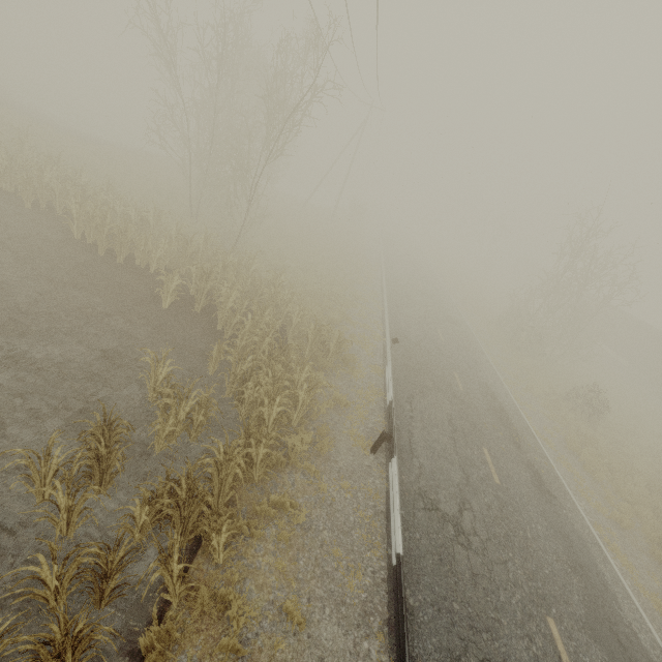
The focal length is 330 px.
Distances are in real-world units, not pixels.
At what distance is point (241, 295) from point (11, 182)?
420 inches

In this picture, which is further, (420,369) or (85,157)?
(85,157)

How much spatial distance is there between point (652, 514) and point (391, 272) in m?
21.5

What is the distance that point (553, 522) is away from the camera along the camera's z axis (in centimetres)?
1010

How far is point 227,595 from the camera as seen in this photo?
5.38 m

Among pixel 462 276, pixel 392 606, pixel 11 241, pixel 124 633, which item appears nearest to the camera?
pixel 124 633

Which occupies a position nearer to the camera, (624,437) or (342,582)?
(342,582)

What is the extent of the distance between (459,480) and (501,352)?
16383mm

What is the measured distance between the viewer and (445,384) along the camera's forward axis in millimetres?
14875

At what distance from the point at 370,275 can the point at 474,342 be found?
29.4ft

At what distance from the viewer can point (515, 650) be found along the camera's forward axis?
643 centimetres

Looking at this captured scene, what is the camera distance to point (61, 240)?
12.5m

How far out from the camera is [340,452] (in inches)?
362

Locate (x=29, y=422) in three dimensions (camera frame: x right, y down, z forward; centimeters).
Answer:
(-613, 186, 673)

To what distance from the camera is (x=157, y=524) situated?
20.2 feet

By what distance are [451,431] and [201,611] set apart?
9.25 meters

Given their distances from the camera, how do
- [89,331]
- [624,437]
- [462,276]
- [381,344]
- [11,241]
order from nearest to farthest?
1. [89,331]
2. [11,241]
3. [381,344]
4. [624,437]
5. [462,276]

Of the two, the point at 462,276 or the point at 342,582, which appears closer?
the point at 342,582

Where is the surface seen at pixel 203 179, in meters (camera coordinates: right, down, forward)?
(-7.08, -8.40, 18.34)
